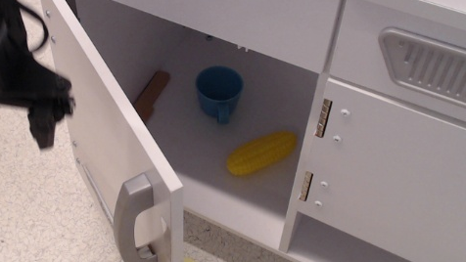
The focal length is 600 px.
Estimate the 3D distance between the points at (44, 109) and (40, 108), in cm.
0.3
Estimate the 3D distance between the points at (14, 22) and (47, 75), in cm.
3.7
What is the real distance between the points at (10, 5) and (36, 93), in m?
0.06
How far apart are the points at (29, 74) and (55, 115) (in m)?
0.03
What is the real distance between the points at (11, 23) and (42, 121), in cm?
6.5
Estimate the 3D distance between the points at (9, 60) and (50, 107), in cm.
3.9
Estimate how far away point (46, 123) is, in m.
0.37
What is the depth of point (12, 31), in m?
0.35
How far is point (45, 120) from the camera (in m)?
0.37
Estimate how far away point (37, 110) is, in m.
0.37
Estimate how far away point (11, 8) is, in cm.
32.0
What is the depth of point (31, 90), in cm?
35.7
